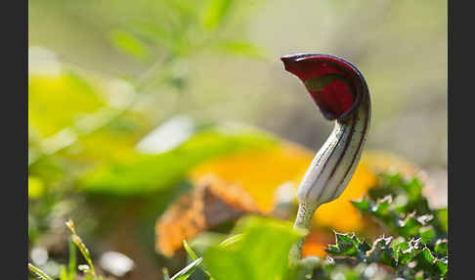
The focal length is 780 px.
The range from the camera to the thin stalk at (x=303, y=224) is 31.6 centimeters.
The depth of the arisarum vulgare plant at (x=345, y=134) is 31.2 centimeters.
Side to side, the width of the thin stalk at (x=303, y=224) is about 0.6 centimeters.
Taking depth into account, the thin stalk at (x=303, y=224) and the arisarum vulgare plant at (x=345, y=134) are 4.0 centimeters apart.
